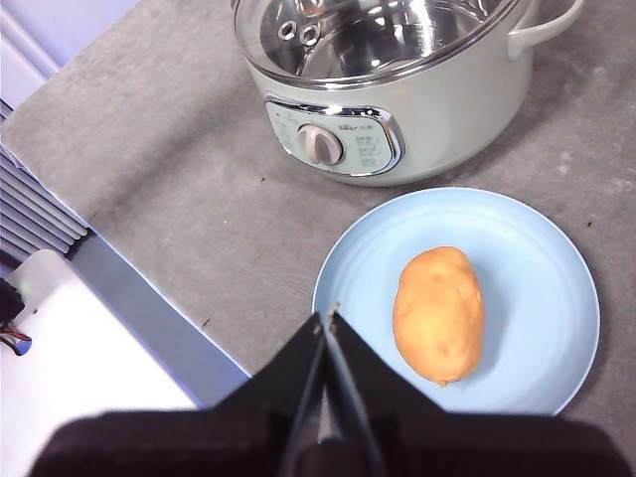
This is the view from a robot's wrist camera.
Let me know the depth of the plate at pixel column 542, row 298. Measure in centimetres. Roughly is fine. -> It's 33 centimetres away.
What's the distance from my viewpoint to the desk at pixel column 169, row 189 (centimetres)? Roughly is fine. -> I'd estimate 51 centimetres.
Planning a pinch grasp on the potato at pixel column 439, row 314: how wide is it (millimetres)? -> I'd estimate 59 millimetres.
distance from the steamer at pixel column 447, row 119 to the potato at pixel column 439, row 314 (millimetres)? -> The distance is about 149 millimetres.
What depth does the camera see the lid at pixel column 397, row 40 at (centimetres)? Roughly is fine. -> The depth is 46 centimetres.
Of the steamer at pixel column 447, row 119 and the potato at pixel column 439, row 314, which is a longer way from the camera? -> The farther one is the steamer.
